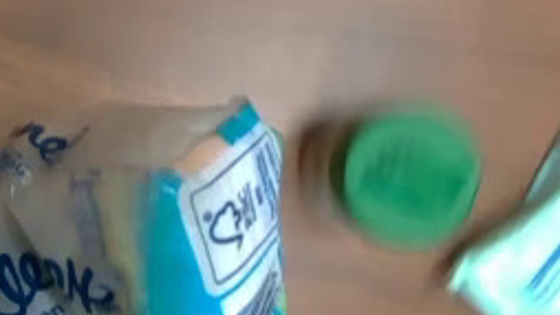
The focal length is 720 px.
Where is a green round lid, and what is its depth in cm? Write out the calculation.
Pixel: (408, 159)
Edges: (334, 177), (479, 177)
Size in pixels = 479 - 334 = 145 px
Actual size ~ 6.9 cm
Depth = focal length * actual size / size in pixels = 720 * 6.9 / 145 = 34.3 cm
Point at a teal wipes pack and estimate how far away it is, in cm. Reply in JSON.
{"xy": [159, 243], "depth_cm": 7.6}
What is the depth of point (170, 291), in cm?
7.7
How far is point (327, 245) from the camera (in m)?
0.417
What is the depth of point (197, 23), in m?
0.406
